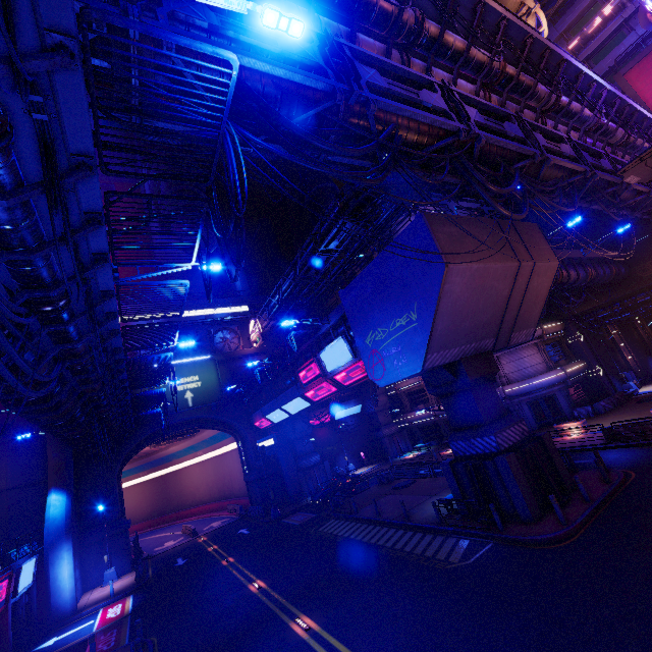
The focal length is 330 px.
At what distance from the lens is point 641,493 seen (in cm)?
1362

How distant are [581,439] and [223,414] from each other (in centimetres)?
3348

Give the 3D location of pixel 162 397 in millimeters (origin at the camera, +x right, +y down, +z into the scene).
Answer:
(-12915, 5673, 25750)

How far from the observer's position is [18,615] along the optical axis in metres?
20.2

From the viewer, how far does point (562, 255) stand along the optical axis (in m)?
23.6

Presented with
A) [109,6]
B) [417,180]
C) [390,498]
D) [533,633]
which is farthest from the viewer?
[390,498]

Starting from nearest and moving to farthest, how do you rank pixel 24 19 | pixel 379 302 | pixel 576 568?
pixel 24 19 → pixel 576 568 → pixel 379 302

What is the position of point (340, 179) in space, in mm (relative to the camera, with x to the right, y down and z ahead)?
(390, -3861, 8609)

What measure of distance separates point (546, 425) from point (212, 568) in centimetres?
3124

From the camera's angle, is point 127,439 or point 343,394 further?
point 343,394

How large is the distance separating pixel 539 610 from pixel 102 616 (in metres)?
25.1

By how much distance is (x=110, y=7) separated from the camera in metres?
5.70

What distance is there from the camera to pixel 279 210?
67.2 metres

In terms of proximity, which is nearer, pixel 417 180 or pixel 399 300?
pixel 399 300

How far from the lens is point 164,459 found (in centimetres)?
5541

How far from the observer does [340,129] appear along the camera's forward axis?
9.11 m

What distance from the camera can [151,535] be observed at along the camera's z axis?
4762 centimetres

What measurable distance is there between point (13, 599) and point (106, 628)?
18.3ft

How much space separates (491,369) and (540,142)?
10.9 meters

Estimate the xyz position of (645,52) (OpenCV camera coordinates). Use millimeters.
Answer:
(25778, -22078, 26312)

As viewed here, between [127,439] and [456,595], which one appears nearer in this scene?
[456,595]

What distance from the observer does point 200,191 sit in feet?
145

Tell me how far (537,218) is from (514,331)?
84.0 ft
